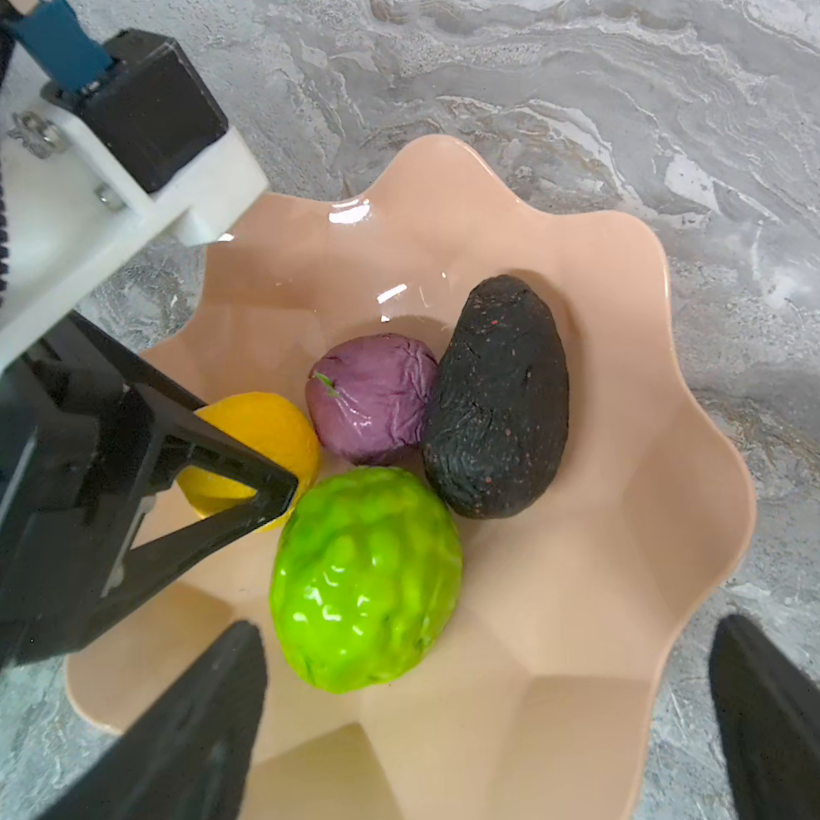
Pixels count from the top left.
Query: When the yellow lemon is dragged toward the photo's centre, which side of it leads, left or right?
Result: right
Query: Were the peach-pink fruit bowl at (584, 620) exchanged with an item placed at the very middle of the picture, in which direction, left or right, would the item be carried?
Result: right
Query: Does nudging the bumpy lime-green fruit at (363, 576) on its left side, as the camera sees it, move it farther or closer, relative to the blackish avocado?
Result: closer
Query: If you sort the yellow lemon and the blackish avocado by negative x ascending, which is at index 0, the yellow lemon or the blackish avocado?
Result: the blackish avocado
Query: Which half, bottom or top, does the peach-pink fruit bowl at (584, 620) occupy after the frame is given a three-quarter turn anticlockwise?
Result: bottom
